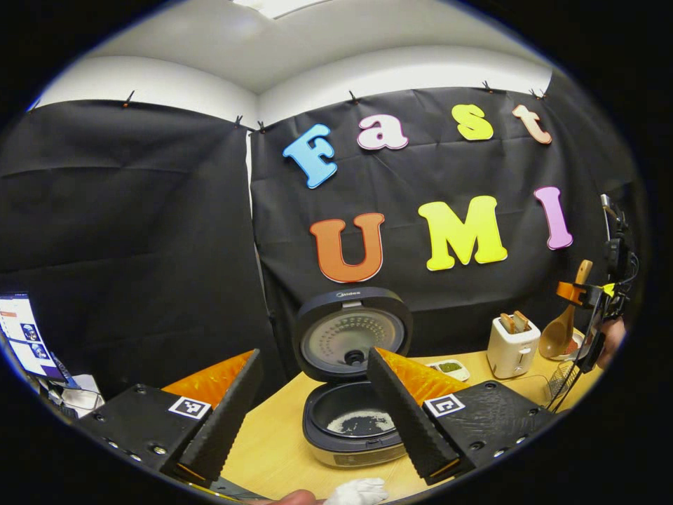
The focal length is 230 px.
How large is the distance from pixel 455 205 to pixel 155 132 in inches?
48.46

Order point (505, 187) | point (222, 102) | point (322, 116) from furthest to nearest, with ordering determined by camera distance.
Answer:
1. point (222, 102)
2. point (322, 116)
3. point (505, 187)

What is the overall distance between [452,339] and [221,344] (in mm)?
901

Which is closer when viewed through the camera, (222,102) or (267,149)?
(267,149)

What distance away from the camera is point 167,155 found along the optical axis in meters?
0.617

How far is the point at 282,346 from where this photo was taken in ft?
3.202

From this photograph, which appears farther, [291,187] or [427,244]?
[291,187]

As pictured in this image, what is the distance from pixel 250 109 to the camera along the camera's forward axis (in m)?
1.483

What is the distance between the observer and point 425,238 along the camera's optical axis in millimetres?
781

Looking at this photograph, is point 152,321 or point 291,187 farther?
point 291,187

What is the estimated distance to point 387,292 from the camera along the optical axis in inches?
13.71

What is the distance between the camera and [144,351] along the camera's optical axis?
0.468 meters

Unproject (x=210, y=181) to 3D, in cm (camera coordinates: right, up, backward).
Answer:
(-53.6, 35.2, -81.0)

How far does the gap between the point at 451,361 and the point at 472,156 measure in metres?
0.860

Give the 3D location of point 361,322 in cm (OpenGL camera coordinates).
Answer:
(4.4, -13.5, -36.4)

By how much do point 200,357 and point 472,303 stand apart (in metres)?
1.042

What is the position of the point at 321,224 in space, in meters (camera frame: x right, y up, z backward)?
(-0.062, 0.135, -0.930)

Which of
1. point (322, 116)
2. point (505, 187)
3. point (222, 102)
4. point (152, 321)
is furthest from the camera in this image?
point (222, 102)

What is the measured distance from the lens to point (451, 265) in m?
0.740

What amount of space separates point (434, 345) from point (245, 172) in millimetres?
1215

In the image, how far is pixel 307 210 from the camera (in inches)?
37.62

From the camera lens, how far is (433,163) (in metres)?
0.780

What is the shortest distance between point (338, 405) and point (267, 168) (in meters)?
1.105
